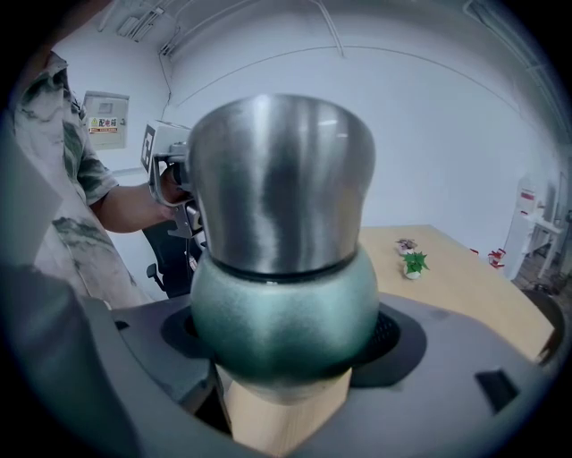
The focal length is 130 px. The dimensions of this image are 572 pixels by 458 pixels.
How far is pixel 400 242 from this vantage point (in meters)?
0.499

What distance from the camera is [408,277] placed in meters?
0.367

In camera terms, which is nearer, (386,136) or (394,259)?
(394,259)

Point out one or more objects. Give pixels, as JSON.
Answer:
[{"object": "lid", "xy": [281, 179]}]

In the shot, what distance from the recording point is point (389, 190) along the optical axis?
77.0 centimetres

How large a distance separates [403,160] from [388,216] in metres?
0.401

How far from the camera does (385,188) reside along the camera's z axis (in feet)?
2.532

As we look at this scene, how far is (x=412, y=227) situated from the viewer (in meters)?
0.749

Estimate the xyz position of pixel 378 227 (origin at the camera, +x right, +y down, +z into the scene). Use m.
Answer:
(0.625, 0.005, 0.831)

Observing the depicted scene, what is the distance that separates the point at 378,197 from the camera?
0.802 metres

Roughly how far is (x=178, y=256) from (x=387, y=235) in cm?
180.1

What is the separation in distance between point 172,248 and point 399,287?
173.9 cm

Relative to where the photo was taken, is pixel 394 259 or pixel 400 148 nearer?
pixel 394 259

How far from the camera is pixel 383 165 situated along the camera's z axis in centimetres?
73.0

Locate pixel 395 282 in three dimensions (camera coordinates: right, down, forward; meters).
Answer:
(0.376, 0.194, 0.380)

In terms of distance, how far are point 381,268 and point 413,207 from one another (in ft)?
2.213

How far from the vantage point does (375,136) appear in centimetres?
68.6
